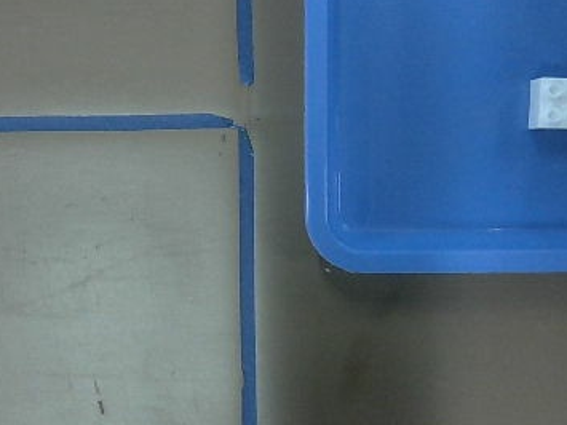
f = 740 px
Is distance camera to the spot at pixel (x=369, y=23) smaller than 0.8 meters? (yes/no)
yes
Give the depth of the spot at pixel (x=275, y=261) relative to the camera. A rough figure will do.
0.50 meters
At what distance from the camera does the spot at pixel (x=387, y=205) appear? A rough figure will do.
0.50 meters
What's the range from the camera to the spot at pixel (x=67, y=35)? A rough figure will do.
0.49 meters
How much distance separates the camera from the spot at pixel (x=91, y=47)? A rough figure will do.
0.49 meters
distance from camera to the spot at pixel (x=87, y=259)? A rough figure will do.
0.50 meters
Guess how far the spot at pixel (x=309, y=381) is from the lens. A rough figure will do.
0.51 meters
